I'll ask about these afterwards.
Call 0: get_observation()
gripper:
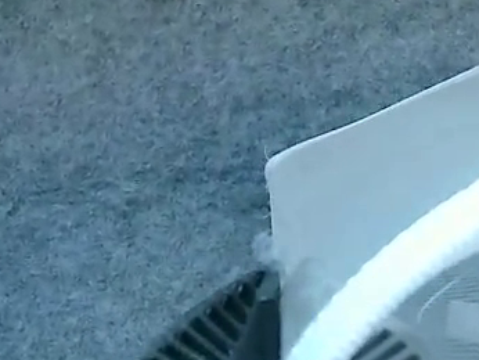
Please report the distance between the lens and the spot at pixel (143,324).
about 30 cm
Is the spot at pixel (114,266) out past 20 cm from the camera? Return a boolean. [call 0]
true
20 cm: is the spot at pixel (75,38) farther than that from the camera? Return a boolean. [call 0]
true
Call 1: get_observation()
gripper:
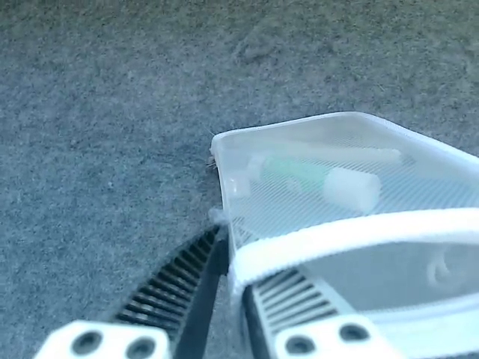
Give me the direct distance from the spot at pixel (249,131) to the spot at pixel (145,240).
about 13 cm
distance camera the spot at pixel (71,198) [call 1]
about 31 cm
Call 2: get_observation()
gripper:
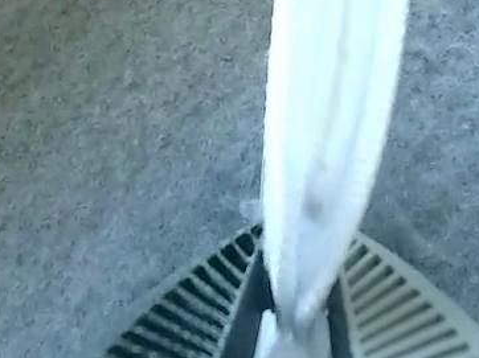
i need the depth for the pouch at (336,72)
about 9 cm
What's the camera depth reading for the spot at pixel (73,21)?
about 40 cm
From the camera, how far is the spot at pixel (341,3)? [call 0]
about 32 cm
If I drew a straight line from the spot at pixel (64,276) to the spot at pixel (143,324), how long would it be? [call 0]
about 5 cm
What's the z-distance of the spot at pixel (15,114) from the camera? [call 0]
about 34 cm
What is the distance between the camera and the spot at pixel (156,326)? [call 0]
about 29 cm
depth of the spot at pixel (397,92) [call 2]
about 29 cm
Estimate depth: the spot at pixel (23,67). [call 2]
about 40 cm
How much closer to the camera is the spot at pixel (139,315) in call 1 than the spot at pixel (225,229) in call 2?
22 cm
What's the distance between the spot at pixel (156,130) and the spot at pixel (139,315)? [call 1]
about 25 cm
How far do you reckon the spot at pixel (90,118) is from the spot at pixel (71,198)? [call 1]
about 8 cm
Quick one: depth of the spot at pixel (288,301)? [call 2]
about 11 cm
